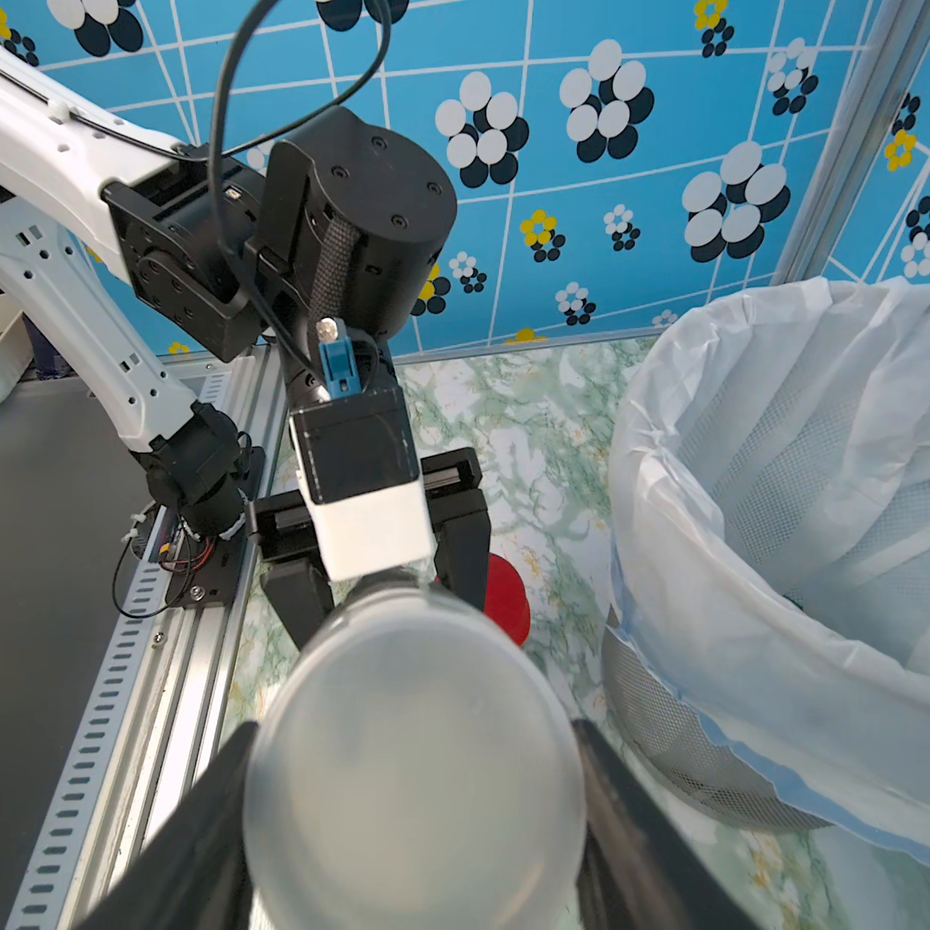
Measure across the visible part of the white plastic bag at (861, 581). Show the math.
Actual size ≈ 25.6 cm
Opposite edges: (861, 286), (861, 834)
Size in the image = 834 − 286 = 548 px
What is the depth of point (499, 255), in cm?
68.9
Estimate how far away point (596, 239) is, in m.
0.67
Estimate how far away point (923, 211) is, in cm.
53.6
